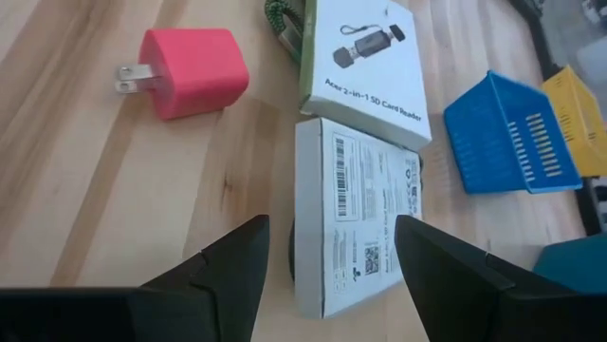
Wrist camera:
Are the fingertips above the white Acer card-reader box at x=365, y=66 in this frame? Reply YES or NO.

NO.

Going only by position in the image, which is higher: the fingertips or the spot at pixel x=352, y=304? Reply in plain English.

In the image, the fingertips appear higher than the spot at pixel x=352, y=304.

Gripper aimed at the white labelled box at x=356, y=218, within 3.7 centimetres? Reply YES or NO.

YES.

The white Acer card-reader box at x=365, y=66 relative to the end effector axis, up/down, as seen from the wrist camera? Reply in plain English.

A correction of 5.0 centimetres up.

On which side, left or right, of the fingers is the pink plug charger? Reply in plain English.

Pretty sure it's left.

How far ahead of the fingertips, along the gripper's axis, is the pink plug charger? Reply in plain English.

Approx. 4.9 centimetres.

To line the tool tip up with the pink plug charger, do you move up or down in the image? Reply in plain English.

Nudge it up.

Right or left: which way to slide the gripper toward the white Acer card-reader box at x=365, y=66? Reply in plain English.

right

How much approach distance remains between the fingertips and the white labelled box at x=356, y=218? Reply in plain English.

3.5 centimetres forward.

